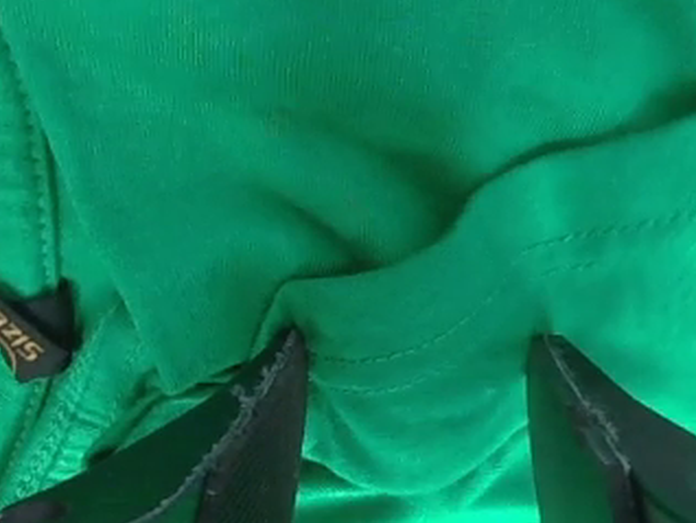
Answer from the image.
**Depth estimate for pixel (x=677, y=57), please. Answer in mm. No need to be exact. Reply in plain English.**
The camera is separated from pixel (x=677, y=57) by 127 millimetres.

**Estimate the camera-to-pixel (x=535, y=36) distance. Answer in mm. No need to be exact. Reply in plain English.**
Pixel (x=535, y=36) appears at a camera distance of 124 millimetres.

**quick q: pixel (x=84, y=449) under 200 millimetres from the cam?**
Yep

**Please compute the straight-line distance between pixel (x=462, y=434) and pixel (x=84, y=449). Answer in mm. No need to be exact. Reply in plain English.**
Taking depth into account, pixel (x=462, y=434) and pixel (x=84, y=449) are 68 millimetres apart.

